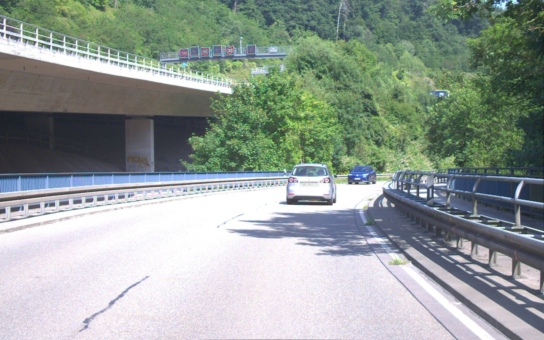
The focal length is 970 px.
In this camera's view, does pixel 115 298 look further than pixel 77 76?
No

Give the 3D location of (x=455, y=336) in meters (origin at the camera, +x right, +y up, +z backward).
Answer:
(1.66, -1.52, -8.71)

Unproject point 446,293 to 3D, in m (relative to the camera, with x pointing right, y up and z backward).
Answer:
(2.11, -1.50, -11.58)

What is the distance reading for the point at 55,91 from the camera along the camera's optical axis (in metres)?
64.5

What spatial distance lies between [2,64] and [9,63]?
589 millimetres

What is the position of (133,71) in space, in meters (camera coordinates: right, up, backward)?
(-9.51, 6.56, -67.49)

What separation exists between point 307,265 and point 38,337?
6.85m

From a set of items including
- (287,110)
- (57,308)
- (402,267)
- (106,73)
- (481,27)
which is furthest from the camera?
(287,110)

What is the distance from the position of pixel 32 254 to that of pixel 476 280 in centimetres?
700

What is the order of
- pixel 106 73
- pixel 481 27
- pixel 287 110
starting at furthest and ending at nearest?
pixel 287 110
pixel 106 73
pixel 481 27

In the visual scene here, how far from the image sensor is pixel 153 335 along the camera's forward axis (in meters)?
8.37

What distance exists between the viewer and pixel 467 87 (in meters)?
55.3

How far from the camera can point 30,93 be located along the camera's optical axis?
6016 centimetres

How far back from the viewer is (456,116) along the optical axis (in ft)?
153

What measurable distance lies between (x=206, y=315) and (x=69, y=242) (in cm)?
842

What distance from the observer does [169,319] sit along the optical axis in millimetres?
9357

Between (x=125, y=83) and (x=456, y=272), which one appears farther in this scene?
(x=125, y=83)

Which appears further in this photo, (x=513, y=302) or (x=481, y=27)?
(x=481, y=27)

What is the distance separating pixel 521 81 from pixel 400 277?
69.3 feet

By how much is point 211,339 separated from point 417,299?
3521mm

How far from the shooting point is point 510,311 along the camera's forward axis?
9647 mm

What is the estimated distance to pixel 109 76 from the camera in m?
67.2

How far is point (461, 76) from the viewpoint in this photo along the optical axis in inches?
2201
